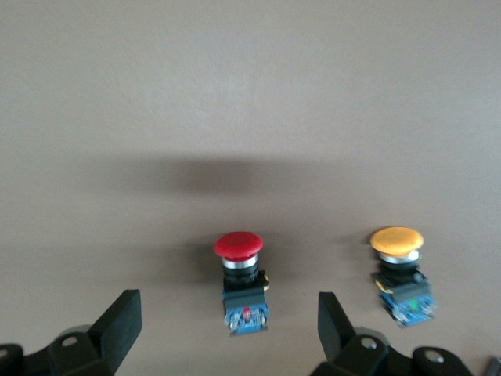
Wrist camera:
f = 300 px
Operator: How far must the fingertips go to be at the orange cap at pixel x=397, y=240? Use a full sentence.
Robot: The gap between the jaw tips and the orange cap at pixel x=397, y=240 is about 158 millimetres.
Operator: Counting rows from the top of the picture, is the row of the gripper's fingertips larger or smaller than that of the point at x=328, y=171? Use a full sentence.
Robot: The row number is larger for the gripper's fingertips.
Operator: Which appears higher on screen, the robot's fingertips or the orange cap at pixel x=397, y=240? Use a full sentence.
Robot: In the picture, the orange cap at pixel x=397, y=240 appears higher than the robot's fingertips.
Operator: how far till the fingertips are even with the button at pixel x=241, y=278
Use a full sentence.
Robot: For the fingertips to be even with the button at pixel x=241, y=278, the arm must advance 73 millimetres.
